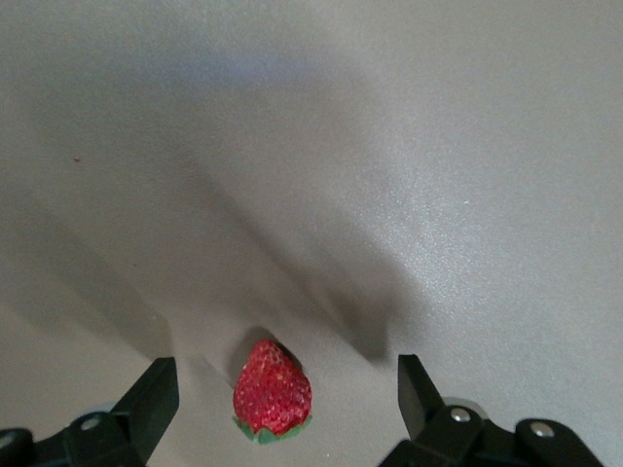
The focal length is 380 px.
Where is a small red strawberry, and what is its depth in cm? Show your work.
Pixel: (274, 389)
Opposite edges: (243, 369), (299, 429)
Span in the image = √((299 - 243)² + (429 - 369)²) = 82 px
Physical span ≈ 3.1 cm
Distance from the camera = focal length · physical span / span in the image = 380 · 3.1 / 82 = 14.4 cm
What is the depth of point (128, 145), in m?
0.139
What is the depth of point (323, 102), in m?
0.137
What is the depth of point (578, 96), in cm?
13.7
